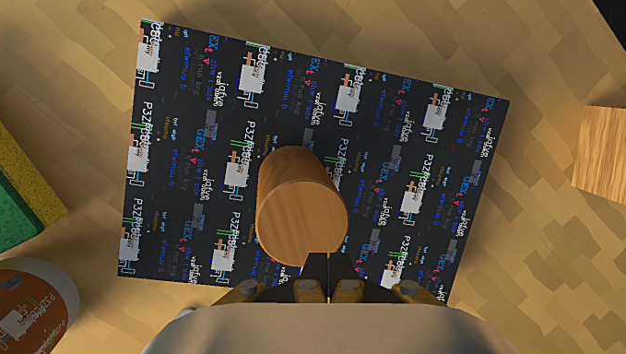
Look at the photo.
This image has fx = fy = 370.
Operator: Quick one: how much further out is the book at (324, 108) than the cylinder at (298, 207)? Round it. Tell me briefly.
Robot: 6 cm behind.
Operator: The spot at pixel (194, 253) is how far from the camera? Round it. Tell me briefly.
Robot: 22 cm from the camera.
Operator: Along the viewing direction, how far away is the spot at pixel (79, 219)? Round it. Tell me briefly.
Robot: Estimated at 23 cm.
